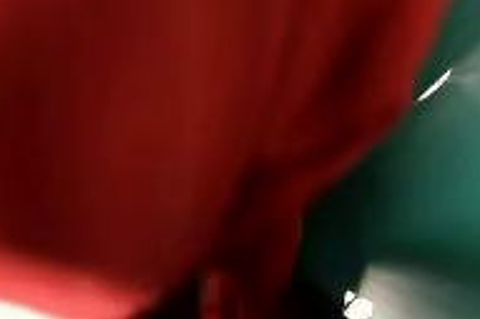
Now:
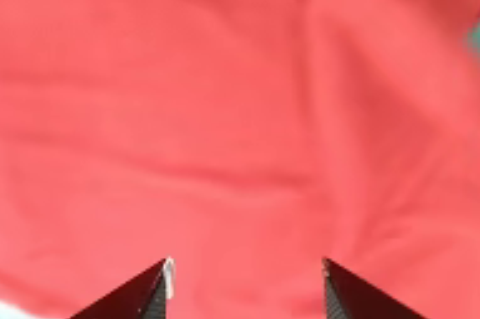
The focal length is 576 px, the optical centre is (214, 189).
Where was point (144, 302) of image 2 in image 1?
on the gripper
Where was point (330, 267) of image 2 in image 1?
on the gripper
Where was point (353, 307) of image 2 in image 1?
on the gripper
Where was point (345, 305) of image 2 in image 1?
on the gripper
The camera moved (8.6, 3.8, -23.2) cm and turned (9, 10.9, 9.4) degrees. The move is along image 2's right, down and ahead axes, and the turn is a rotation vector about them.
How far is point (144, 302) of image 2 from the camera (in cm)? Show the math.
In image 1: it moves with the camera, so can't triangulate
Depth by eye ≈ 13.8 cm
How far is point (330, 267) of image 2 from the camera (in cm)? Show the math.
In image 1: it moves with the camera, so can't triangulate
Depth by eye ≈ 15.7 cm
